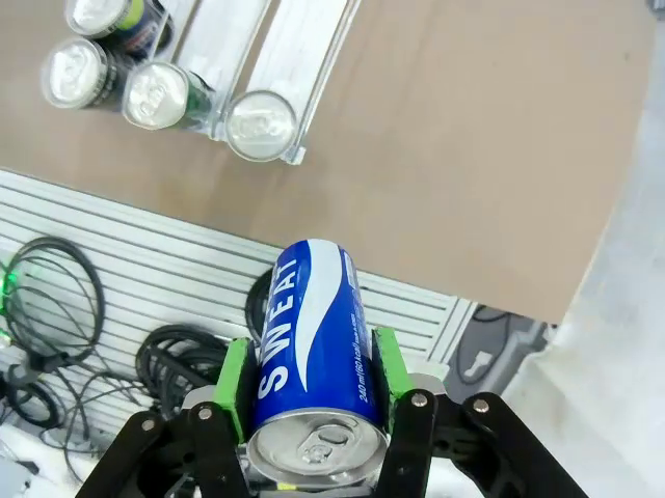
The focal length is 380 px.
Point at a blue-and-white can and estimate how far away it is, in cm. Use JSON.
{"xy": [319, 438], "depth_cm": 11.1}
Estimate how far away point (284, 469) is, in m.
0.115
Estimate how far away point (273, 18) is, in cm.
33.1
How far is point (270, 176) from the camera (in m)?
0.398
